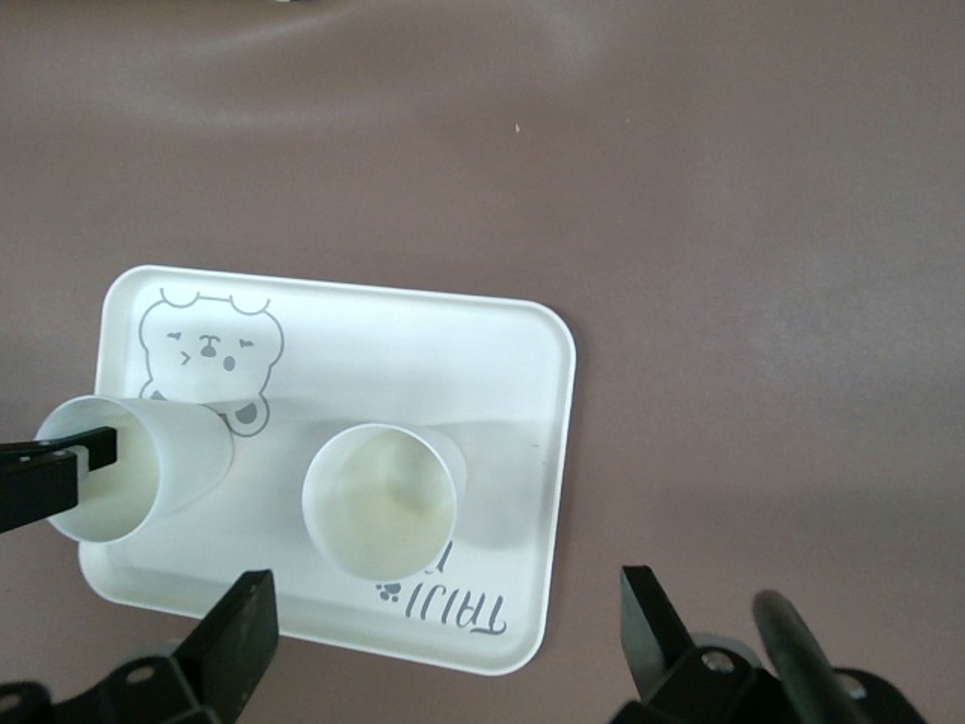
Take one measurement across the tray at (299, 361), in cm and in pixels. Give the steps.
True span ≈ 22.5 cm
Edges: (308, 639), (344, 286)
Apparent span = √((344 − 308)² + (639 − 286)²) = 355 px
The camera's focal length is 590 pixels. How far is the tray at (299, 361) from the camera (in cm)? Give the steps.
Distance from the camera = focal length × true span / apparent span = 590 × 22.5 / 355 = 37.4 cm
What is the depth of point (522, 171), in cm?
35.3
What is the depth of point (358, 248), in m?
0.369
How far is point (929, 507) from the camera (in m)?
0.317
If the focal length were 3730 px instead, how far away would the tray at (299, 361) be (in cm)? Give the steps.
Distance from the camera = focal length × true span / apparent span = 3730 × 22.5 / 355 = 236.4 cm
